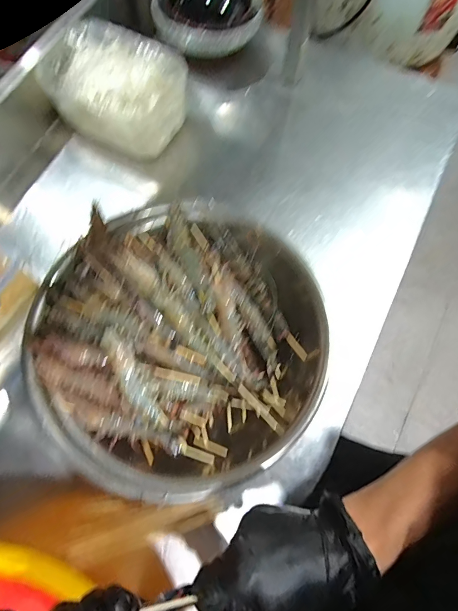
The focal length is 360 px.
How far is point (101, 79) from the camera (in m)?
0.556
